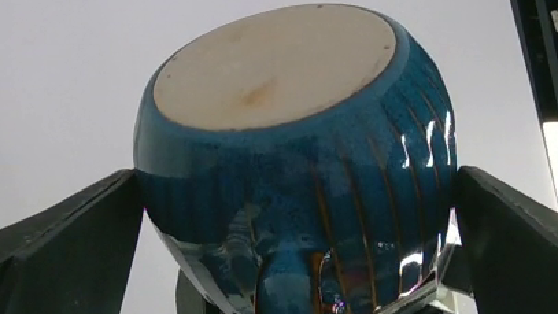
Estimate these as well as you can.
(1) Depth reading at the small dark-blue handled cup at 295,151, in centimetres?
Solution: Approx. 10.7 centimeters.
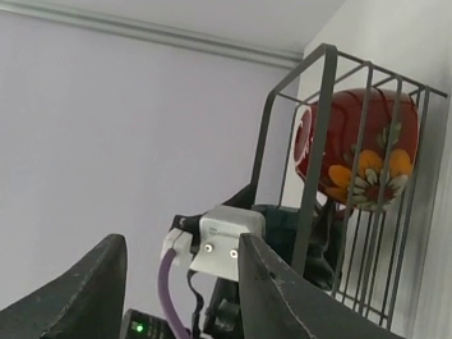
(2) Depth reading at the thin metal bar at 331,60, in centimetres?
Solution: Approx. 37.9 centimeters.
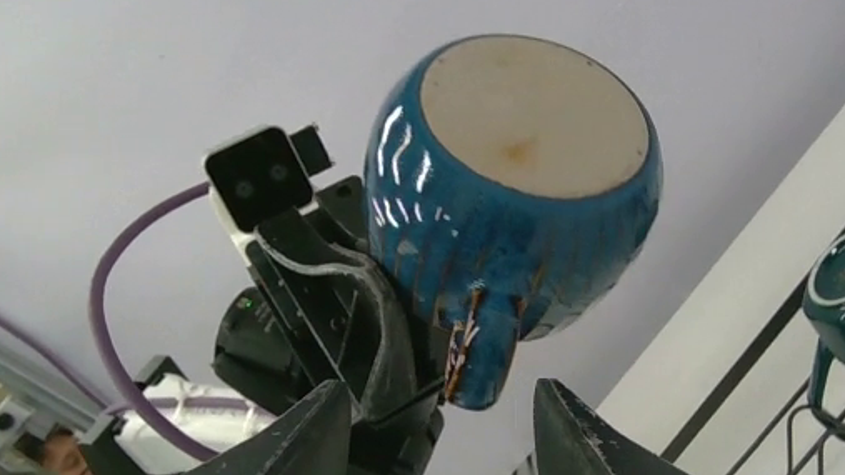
(3) Depth reading at the blue cup at 515,160, in centimetres?
Solution: Approx. 16.4 centimeters.
